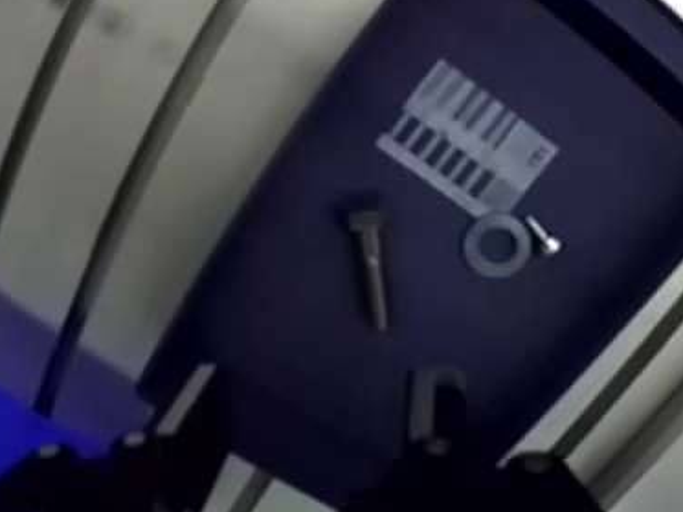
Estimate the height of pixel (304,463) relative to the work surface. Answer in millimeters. 19
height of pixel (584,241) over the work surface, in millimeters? 0
